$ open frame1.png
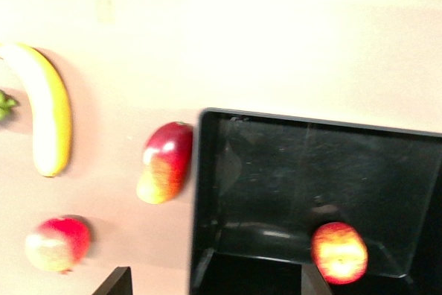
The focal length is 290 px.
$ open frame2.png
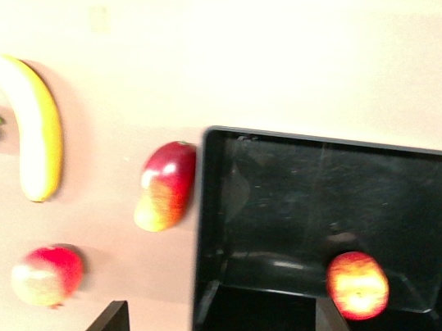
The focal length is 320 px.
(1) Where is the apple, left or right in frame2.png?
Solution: right
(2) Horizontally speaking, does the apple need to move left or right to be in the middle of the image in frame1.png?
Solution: left
